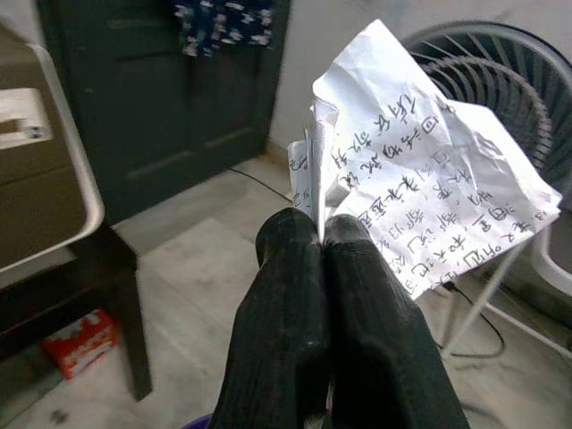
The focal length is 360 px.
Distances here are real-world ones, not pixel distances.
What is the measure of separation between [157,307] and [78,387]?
23.6cm

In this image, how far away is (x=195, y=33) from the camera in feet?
2.92

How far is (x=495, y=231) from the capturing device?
4.58 inches

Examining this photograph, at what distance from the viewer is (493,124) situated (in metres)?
0.11

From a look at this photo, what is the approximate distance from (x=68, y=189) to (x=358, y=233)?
1.333 feet

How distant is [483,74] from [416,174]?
35.5 centimetres

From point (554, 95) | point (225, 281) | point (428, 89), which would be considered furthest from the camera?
point (225, 281)

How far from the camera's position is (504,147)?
10.9 cm

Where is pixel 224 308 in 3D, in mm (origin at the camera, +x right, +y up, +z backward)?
(-160, -254, -973)

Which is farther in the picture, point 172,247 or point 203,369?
point 172,247

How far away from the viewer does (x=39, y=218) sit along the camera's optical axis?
38.8cm

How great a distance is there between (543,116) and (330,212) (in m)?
0.39

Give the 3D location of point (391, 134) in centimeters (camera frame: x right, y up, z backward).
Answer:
(3.2, 2.3, -10.8)

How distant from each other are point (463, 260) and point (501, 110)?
13.73 inches

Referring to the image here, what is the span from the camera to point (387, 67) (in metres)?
0.10

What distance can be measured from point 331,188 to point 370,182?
0.01 m

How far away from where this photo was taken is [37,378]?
789mm

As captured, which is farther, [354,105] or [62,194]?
[62,194]

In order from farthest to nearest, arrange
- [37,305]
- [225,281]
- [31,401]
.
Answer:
[225,281]
[31,401]
[37,305]

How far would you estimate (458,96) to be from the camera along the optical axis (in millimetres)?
406

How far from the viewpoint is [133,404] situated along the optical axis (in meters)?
0.79

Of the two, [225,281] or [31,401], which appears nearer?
[31,401]

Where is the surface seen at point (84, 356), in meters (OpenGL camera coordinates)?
(-0.434, -0.309, -0.792)
